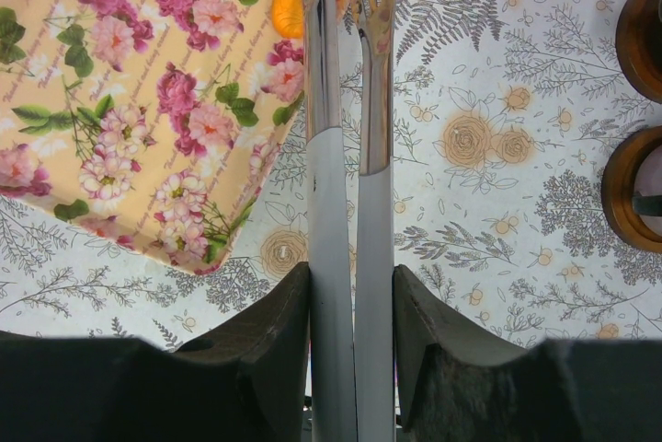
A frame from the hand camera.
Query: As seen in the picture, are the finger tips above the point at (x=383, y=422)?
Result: Yes.
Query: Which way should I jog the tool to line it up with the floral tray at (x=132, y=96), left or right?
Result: Left.
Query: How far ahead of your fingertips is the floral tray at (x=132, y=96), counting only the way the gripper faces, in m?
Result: 0.176 m.
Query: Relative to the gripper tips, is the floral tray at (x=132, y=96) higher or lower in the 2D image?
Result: Higher.
